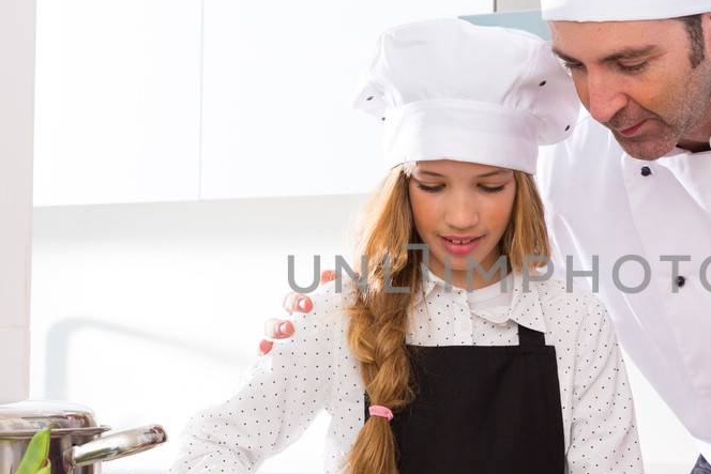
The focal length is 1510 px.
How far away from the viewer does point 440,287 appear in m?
1.72

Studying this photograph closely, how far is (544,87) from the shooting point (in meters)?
1.68

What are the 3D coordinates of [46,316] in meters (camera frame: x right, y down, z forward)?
(-0.73, 0.19, 3.68)

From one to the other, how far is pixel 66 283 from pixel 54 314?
9 centimetres

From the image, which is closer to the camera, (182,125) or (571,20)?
(571,20)

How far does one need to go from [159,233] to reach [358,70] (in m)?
0.82

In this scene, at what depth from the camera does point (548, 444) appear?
1.61 meters

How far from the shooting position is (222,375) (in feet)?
11.3

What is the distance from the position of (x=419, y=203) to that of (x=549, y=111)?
0.19 metres

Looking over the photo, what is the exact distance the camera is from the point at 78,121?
10.5 feet

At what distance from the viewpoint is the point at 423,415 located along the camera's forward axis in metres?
1.63

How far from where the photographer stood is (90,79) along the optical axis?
317cm

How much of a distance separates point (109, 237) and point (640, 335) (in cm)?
200

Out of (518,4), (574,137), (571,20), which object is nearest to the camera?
(571,20)

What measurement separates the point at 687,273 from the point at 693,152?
148 millimetres

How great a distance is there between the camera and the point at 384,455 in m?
1.59

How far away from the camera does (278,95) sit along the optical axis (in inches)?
117

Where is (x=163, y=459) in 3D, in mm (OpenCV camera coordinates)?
(-384, 449, 3089)

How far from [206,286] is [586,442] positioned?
1.93m

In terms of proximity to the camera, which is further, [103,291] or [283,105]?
[103,291]

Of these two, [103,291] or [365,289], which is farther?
[103,291]

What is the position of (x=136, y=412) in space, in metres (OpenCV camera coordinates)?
(-0.50, 0.41, 3.54)

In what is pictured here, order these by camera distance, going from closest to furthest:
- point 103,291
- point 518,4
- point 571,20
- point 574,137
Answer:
point 571,20 < point 574,137 < point 518,4 < point 103,291
